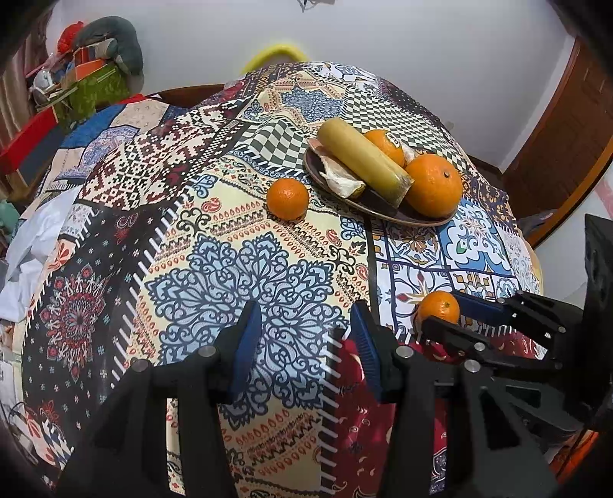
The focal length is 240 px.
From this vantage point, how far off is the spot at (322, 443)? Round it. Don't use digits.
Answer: Ten centimetres
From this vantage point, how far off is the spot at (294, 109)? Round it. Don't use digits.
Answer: Thirty-four centimetres
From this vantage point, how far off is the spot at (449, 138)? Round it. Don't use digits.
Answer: Forty-eight centimetres
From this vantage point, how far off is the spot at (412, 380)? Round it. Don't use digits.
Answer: Six centimetres
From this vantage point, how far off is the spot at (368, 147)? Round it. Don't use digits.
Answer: Twenty centimetres
